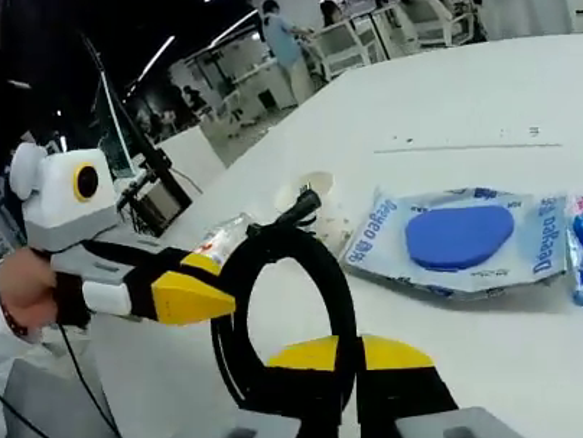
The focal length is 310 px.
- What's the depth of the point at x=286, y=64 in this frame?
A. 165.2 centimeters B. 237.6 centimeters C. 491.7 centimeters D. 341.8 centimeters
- D. 341.8 centimeters
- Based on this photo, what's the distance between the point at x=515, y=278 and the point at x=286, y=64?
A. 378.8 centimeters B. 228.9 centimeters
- A. 378.8 centimeters
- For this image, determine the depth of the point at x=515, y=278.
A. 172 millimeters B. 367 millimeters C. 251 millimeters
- A. 172 millimeters
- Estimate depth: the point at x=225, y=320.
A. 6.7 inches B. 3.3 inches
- A. 6.7 inches
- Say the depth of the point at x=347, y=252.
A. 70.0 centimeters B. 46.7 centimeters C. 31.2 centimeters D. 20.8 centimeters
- C. 31.2 centimeters
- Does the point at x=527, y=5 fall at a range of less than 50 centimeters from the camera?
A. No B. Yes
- A. No
